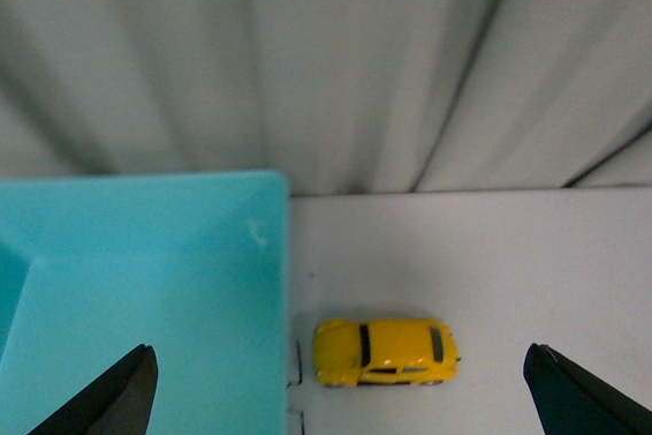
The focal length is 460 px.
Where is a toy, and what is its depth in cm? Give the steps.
Pixel: (386, 352)
Edges: (312, 352), (457, 352)
Apparent span = 457 - 312 = 145 px
Real span ≈ 10.2 cm
Distance from the camera = focal length · real span / apparent span = 460 · 10.2 / 145 = 32.4 cm
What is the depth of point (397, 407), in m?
0.330
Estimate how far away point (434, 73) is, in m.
0.285
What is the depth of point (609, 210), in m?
0.408
